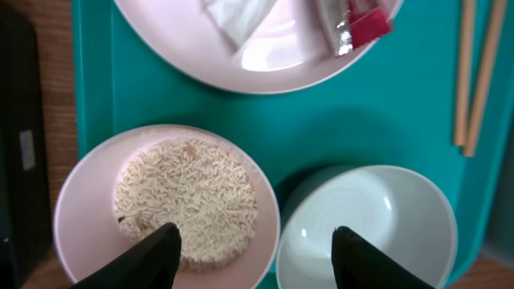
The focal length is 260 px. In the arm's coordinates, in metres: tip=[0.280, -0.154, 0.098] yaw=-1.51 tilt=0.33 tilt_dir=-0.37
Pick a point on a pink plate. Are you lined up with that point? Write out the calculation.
Pink plate: pixel (283, 63)
Spot straight below the gripper: (239, 177)
Offset right in the image ≈ 0.032 m
Offset up in the image ≈ 0.076 m
Image right, in the arm's axes = (cos(yaw), sin(yaw)) = (cos(-1.51), sin(-1.51)) = (0.061, -0.998)
Image up, in the arm's axes = (-sin(yaw), cos(yaw)) = (0.998, 0.061)
Move = offset right × image right + offset up × image up = 0.032 × (0.061, -0.998) + 0.076 × (0.998, 0.061) = (0.078, -0.027) m
New position = tip + move = (0.280, -0.154) + (0.078, -0.027) = (0.358, -0.181) m
Length of the move = √(0.078² + (-0.027)²) = 0.083 m
Lined up (within 0.02 m)? 0.083 ≥ 0.02, so no
